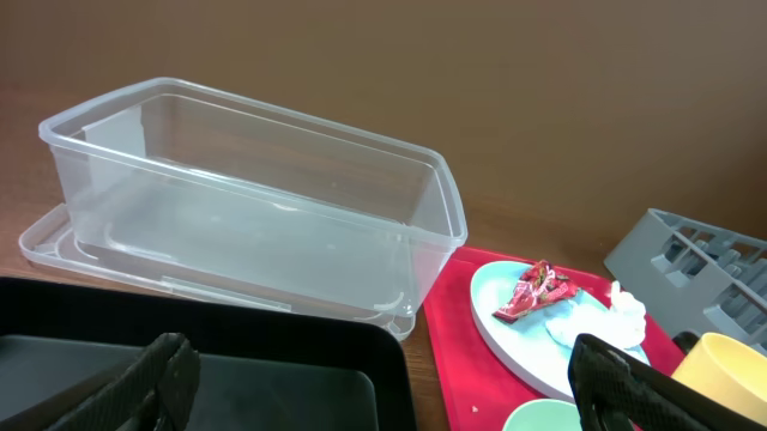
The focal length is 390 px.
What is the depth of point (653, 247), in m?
0.511
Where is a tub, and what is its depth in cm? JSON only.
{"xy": [253, 198], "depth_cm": 26.7}
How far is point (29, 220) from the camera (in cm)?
31.8
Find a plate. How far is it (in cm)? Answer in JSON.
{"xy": [515, 329], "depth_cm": 38.3}
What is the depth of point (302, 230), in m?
0.283
